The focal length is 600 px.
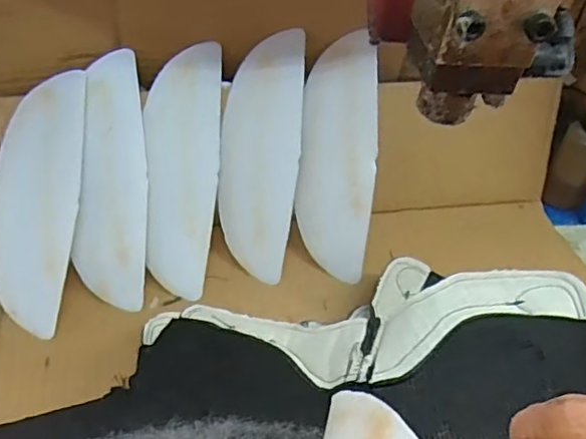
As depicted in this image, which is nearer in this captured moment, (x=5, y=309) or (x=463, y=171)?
(x=5, y=309)

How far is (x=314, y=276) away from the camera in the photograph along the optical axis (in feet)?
1.780

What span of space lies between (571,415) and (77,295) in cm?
41.3

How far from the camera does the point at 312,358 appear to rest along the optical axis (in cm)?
36.1

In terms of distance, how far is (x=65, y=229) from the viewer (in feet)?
1.591

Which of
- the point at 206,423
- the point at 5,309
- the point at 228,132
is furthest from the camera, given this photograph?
the point at 228,132

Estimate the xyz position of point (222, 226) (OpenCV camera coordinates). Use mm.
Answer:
(-64, 6, 537)

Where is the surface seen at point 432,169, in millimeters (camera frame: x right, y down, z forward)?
(146, -52, 634)

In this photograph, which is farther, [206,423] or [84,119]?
[84,119]

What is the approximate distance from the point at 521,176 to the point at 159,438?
1.598ft

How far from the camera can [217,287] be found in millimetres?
520

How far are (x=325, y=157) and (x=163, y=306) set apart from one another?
19.5cm

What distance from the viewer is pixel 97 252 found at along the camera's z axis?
49.1 cm

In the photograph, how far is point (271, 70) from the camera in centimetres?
52.5

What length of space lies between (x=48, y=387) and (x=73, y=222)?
0.434 ft

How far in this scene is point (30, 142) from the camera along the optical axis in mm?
491

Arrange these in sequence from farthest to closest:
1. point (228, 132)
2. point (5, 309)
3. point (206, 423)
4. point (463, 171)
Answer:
point (463, 171) > point (228, 132) > point (5, 309) > point (206, 423)

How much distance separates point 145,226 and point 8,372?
155 mm

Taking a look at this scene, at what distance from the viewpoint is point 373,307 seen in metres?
0.474

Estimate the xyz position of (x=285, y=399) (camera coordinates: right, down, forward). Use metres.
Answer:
(-0.004, 0.098, 0.327)

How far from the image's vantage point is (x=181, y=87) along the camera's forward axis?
1.693 ft

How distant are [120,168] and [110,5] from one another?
134 mm
